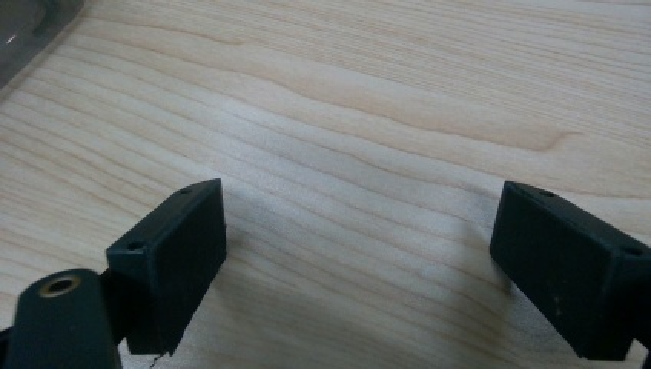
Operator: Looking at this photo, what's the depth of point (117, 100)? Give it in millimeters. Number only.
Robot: 129
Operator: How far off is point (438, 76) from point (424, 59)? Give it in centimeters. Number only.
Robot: 1.1
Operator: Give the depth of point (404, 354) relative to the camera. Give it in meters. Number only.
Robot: 0.087
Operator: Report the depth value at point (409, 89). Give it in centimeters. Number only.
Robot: 13.0
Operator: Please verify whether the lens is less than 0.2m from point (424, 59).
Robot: Yes
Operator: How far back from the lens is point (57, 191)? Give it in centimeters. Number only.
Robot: 11.1
